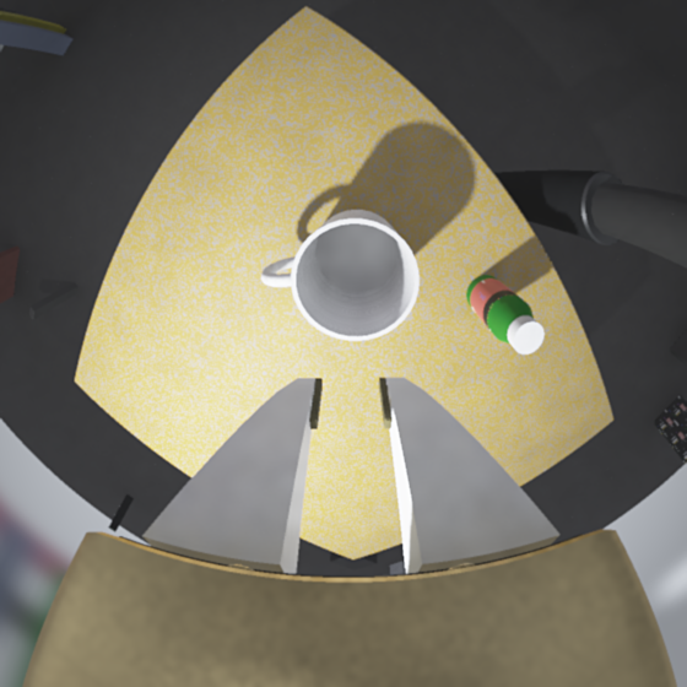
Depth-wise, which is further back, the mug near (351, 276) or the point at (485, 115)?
point at (485, 115)

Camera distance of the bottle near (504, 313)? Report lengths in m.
0.240

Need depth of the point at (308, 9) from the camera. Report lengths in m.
0.176

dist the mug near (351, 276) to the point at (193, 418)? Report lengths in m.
0.337

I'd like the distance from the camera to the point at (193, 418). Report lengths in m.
0.439

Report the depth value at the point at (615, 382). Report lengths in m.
1.313

